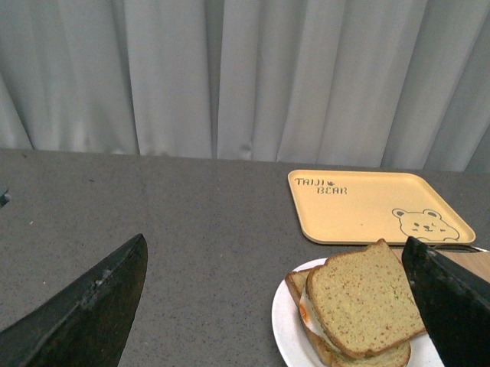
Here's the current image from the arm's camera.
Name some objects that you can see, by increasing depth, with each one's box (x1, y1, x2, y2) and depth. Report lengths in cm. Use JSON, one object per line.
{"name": "sandwich", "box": [285, 239, 425, 367], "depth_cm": 33.2}
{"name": "white plate", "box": [272, 258, 443, 367], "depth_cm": 33.2}
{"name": "wooden board", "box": [393, 248, 490, 282], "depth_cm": 47.5}
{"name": "yellow cutting board", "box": [288, 170, 475, 245], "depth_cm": 59.8}
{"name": "gray curtain", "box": [0, 0, 490, 172], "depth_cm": 62.9}

